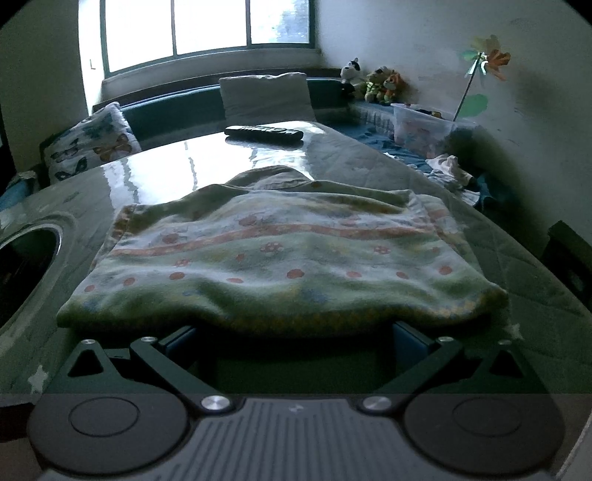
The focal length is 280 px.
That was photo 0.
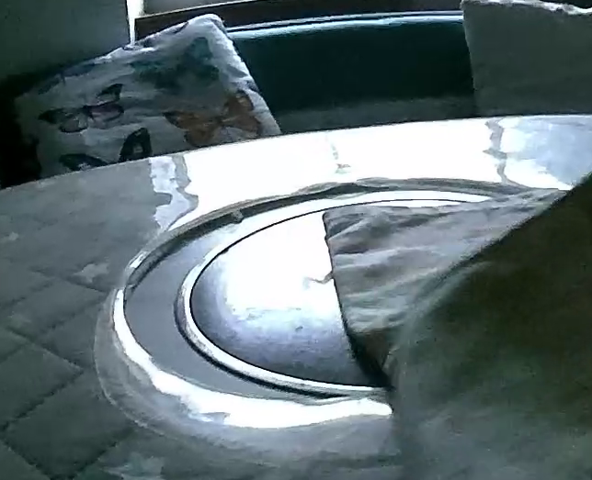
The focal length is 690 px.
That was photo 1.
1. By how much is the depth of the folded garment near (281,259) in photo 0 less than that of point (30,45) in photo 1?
70.5 inches.
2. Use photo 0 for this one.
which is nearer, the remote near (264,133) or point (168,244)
Point (168,244).
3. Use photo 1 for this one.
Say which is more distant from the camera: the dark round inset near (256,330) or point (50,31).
Point (50,31).
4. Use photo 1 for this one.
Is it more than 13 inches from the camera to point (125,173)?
Yes.
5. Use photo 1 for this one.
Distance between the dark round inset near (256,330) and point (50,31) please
75.8 inches.
